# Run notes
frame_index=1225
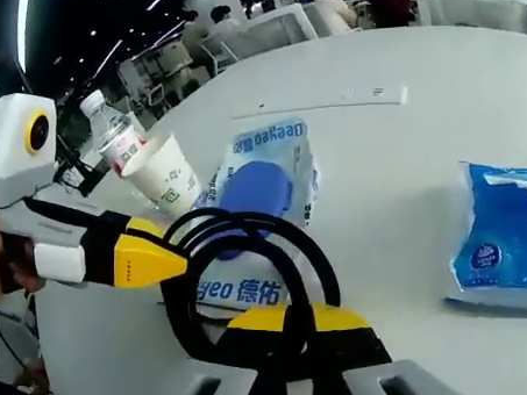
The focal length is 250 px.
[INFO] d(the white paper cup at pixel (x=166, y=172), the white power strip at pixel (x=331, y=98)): 11 inches
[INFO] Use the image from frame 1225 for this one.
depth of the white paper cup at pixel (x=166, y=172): 10 inches
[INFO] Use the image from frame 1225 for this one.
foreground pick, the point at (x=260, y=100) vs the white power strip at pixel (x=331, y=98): the white power strip at pixel (x=331, y=98)
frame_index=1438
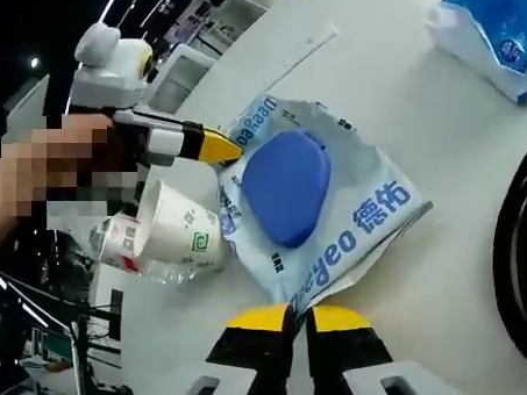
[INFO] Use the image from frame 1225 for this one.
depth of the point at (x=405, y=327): 5 inches
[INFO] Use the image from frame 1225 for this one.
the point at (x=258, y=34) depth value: 37 inches
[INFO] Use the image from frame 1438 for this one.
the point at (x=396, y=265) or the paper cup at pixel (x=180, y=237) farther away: the paper cup at pixel (x=180, y=237)
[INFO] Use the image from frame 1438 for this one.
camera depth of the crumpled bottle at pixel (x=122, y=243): 9 inches
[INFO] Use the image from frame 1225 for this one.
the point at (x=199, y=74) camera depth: 136 inches
